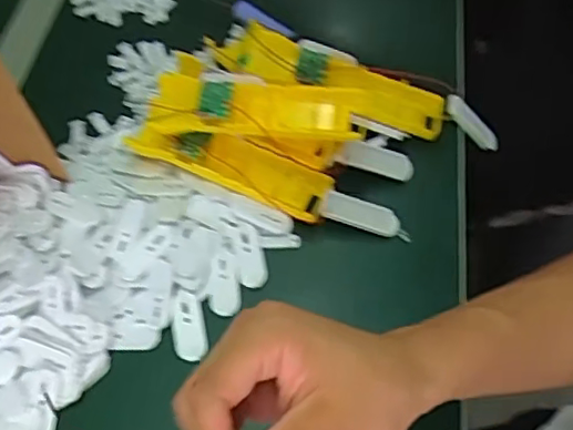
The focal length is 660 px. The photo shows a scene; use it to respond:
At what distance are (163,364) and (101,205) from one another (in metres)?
0.128

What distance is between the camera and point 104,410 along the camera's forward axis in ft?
1.412

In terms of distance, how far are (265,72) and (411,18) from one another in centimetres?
36.5

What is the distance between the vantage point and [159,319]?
45.6 cm

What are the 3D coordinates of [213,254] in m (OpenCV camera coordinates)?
(-0.053, 0.029, 0.478)

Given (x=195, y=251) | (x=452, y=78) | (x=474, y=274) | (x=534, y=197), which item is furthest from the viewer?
(x=452, y=78)

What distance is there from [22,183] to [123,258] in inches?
3.71

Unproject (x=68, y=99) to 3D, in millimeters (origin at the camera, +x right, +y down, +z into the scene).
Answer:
(-233, -124, 691)

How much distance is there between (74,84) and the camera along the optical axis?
67.6 centimetres

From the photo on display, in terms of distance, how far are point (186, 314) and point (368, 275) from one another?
138 millimetres

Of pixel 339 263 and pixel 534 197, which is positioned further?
pixel 534 197

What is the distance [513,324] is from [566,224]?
1.469 ft

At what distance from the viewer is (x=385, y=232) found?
49.2 centimetres

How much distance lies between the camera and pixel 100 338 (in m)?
0.437

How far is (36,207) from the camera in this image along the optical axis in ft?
1.577

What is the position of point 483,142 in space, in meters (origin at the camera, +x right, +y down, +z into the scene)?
(0.164, -0.060, 0.557)

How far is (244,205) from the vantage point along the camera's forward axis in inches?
19.52

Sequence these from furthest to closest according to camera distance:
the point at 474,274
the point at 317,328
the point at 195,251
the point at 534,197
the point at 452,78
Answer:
the point at 452,78, the point at 474,274, the point at 534,197, the point at 195,251, the point at 317,328

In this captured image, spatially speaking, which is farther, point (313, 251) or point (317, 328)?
point (313, 251)

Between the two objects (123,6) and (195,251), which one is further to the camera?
(123,6)

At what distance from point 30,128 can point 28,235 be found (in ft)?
0.251

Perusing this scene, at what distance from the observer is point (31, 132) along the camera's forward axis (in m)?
0.450

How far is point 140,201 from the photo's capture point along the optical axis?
0.490 metres
